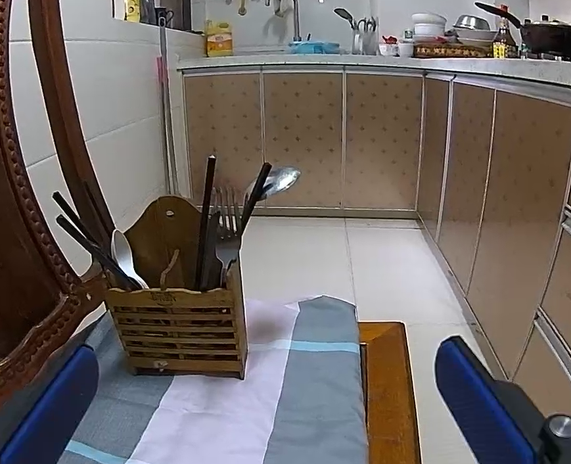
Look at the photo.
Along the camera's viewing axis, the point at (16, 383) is 33cm out.
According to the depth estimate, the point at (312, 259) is 167cm from the camera.
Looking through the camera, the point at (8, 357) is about 33cm away.
